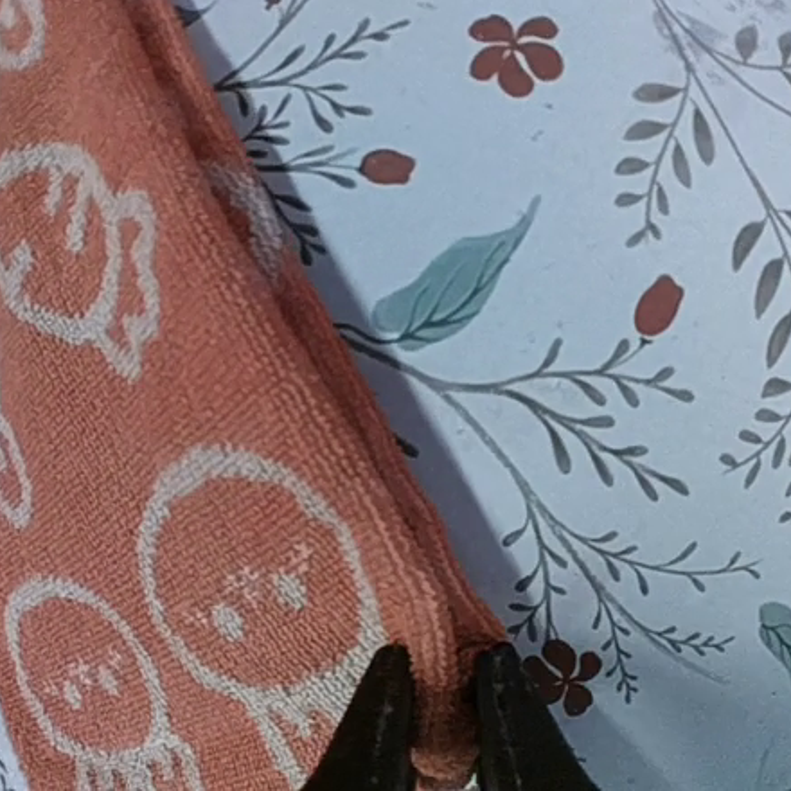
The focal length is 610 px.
**So how far away from us is the orange towel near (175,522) in this picture? Roughly is fine.**
In camera coordinates, the orange towel has a depth of 10 centimeters.

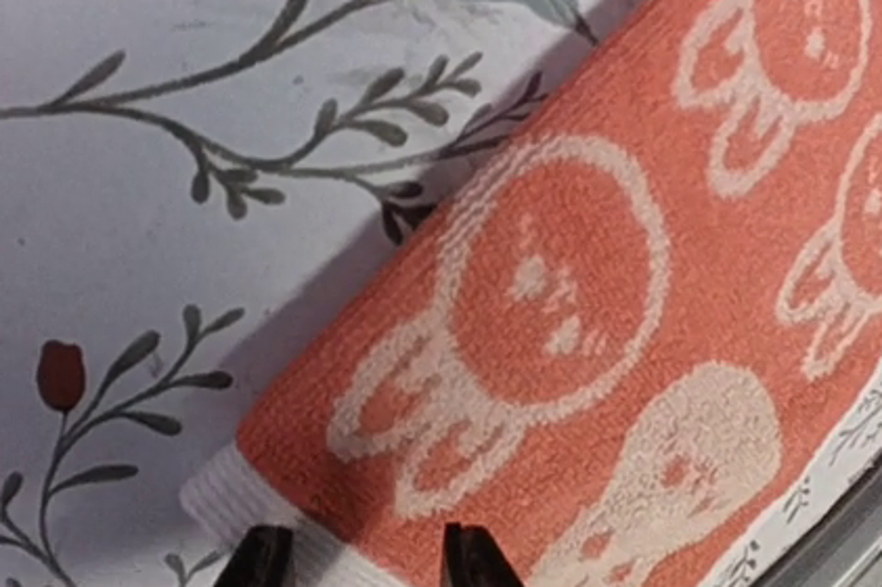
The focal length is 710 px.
**So how far away from us is the orange towel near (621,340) in this picture? Roughly is fine.**
In camera coordinates, the orange towel has a depth of 12 centimeters.

